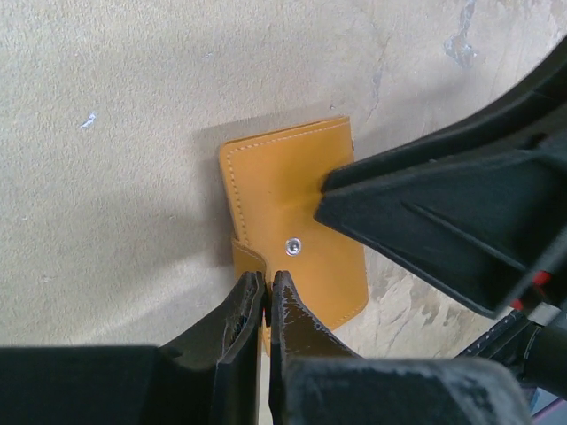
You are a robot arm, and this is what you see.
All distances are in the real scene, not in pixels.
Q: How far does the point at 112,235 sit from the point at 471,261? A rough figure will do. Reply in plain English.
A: As the crow flies, the point at 471,261 to the point at 112,235 is 14 centimeters.
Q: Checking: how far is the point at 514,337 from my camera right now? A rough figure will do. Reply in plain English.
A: From where the picture was taken, the point at 514,337 is about 36 centimeters away.
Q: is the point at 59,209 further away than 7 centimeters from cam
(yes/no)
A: yes
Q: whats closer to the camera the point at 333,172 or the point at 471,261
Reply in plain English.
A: Comparing the point at 333,172 and the point at 471,261, the smaller distance from the camera belongs to the point at 471,261.
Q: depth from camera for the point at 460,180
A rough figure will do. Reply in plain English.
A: The photo places the point at 460,180 at a depth of 14 centimeters.
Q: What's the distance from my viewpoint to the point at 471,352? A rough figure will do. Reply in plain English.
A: The distance from the camera to the point at 471,352 is 33 centimeters.
